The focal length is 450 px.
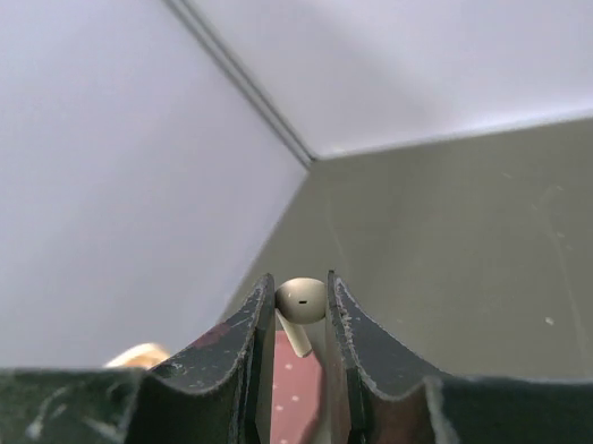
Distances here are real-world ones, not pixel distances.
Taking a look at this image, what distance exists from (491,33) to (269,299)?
0.587 meters

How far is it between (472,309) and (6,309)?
60.3cm

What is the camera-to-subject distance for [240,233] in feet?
2.857

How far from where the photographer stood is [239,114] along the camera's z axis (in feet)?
2.872

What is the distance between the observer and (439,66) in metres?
0.650

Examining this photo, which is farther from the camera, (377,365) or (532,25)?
(532,25)

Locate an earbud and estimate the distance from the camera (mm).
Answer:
(301,301), 146 mm

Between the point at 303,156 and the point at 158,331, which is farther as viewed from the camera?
the point at 303,156

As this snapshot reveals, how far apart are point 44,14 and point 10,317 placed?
1.423ft

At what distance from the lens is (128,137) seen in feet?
2.395

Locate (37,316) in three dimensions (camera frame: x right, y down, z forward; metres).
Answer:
(-0.365, 0.134, 0.637)

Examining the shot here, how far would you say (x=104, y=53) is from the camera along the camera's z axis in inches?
27.86

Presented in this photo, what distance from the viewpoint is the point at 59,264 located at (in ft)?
2.157

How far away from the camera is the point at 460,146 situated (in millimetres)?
680

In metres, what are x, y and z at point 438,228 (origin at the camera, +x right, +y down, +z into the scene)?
(0.193, 0.009, 0.598)

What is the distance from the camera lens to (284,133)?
3.054ft

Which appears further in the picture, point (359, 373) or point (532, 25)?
point (532, 25)

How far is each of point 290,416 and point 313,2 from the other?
1.911 feet
